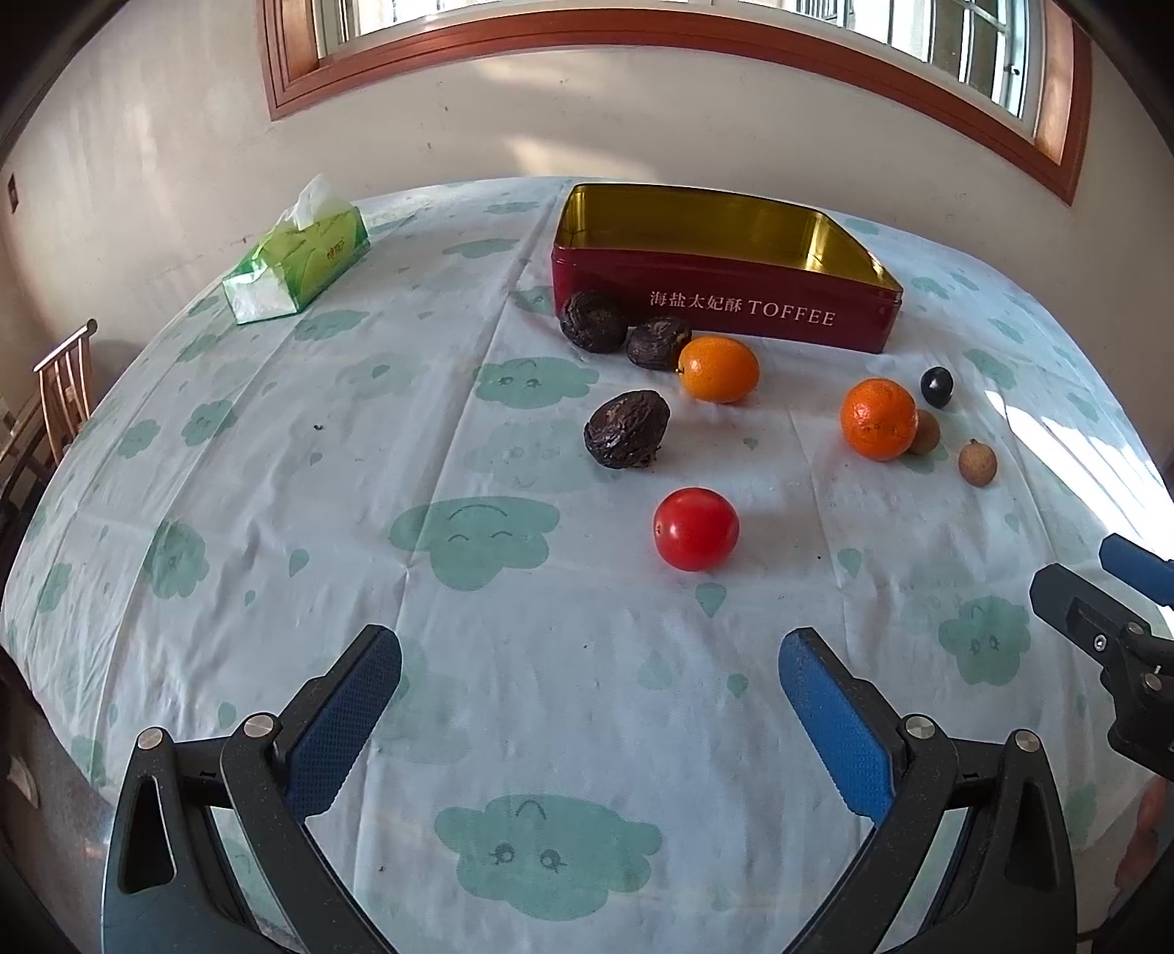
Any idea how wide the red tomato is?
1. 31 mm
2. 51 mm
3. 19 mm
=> 1. 31 mm
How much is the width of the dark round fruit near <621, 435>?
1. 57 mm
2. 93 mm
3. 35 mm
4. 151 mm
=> 3. 35 mm
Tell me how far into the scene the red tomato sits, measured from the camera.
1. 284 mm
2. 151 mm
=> 2. 151 mm
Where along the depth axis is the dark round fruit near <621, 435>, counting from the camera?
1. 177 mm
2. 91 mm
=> 1. 177 mm
